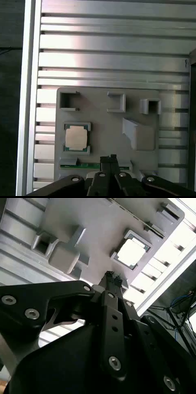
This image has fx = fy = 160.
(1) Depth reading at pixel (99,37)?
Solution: Roughly 35.5 cm.
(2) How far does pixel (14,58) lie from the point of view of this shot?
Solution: I'd estimate 123.2 cm.
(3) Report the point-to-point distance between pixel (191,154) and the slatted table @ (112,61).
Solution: Close to 25.3 cm.
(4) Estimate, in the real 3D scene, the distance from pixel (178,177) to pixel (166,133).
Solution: That's roughly 9.9 cm.
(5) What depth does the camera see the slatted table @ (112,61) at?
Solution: Maybe 35.2 cm.
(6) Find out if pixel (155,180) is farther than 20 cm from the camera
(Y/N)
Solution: N.
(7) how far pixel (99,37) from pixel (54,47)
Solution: Around 9.9 cm, point to point.
